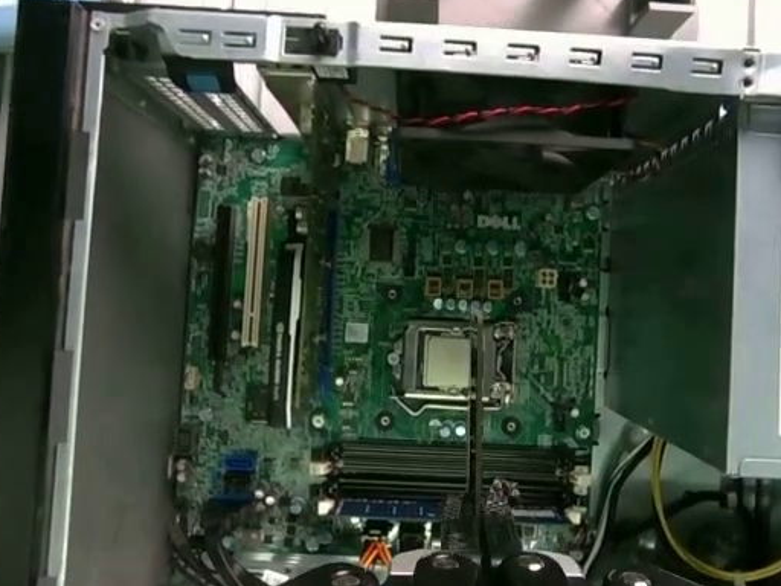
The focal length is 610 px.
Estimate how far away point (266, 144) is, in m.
0.36
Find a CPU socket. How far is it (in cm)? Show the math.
Pixel: (435, 365)
Endpoints: (391, 367), (513, 367)
Size in the image = 513 - 391 = 122 px
Real size: about 7.2 cm
Depth = focal length * real size / size in the image = 610 * 7.2 / 122 = 36.0 cm
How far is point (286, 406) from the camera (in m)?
0.29
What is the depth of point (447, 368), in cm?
35.5
